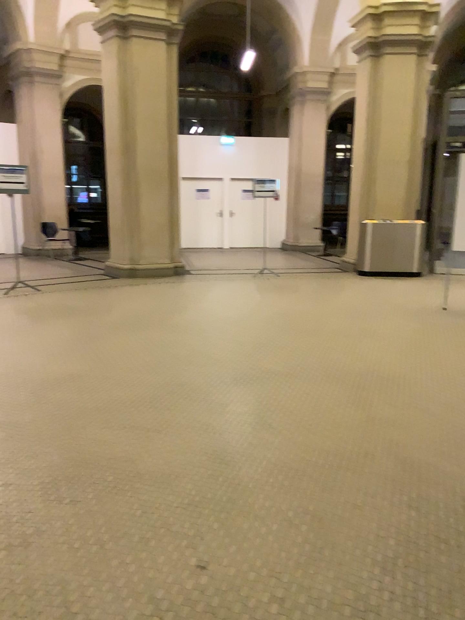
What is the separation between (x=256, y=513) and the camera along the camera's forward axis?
226 centimetres

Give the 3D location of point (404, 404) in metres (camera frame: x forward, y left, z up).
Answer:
(3.51, -1.18, -0.69)

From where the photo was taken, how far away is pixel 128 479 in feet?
8.25

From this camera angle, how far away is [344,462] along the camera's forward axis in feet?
8.91

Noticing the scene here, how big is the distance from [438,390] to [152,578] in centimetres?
266

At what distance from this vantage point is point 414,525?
2.19 meters

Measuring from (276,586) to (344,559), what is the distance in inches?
12.1

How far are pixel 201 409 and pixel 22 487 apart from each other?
125cm

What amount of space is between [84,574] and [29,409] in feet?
5.52

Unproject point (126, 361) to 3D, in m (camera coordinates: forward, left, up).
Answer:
(4.34, 0.89, -0.49)

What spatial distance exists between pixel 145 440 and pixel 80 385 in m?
1.07

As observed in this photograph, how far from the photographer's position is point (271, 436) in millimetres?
3023

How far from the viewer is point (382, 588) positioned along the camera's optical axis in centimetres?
183

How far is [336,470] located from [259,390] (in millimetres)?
1178

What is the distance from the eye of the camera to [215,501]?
7.70 feet

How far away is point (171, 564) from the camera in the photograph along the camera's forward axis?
1935 mm

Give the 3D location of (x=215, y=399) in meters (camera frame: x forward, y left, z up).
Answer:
(3.56, 0.11, -0.67)

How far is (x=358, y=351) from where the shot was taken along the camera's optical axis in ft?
15.4
